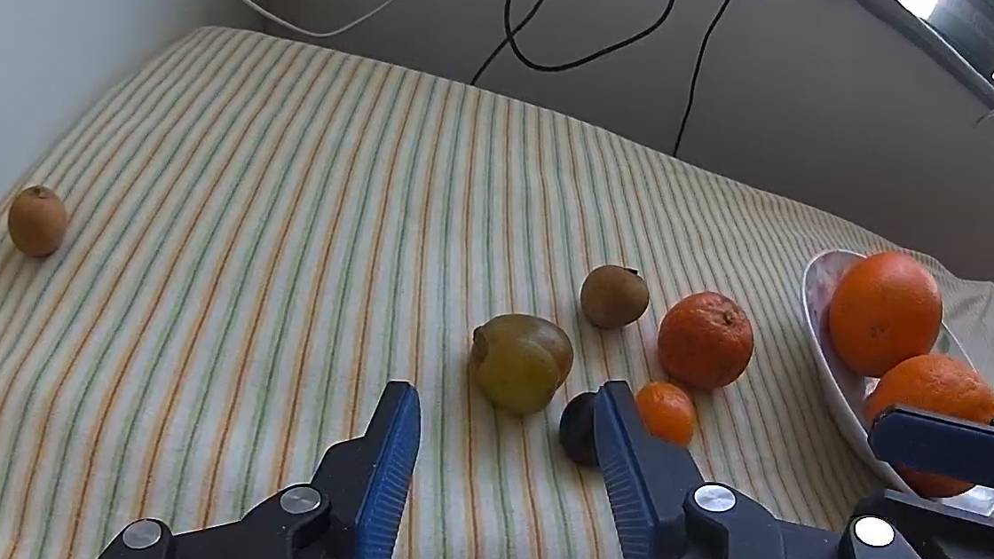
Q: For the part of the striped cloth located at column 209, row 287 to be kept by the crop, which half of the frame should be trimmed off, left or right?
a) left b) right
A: b
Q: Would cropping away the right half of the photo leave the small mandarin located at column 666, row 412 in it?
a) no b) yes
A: a
